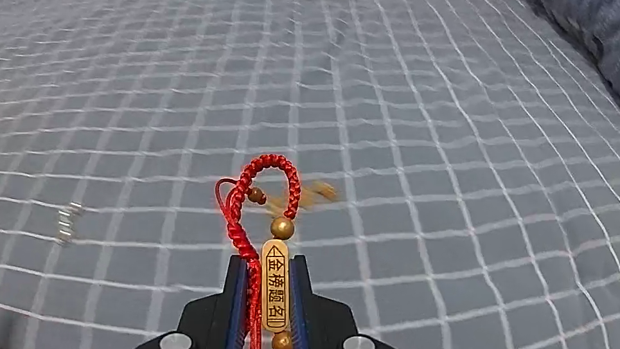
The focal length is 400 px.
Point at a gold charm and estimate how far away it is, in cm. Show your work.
Position in the image: (273, 253)
Edge pixels: (274, 238), (274, 333)
Size in the image = 333 − 238 = 95 px
Real size ≈ 3.0 cm
Distance from the camera = focal length × real size ÷ size in the image = 400 × 3.0 ÷ 95 = 12.6 cm
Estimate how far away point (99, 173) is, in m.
0.359
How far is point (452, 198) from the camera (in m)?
0.322
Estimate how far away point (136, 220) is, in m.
0.317
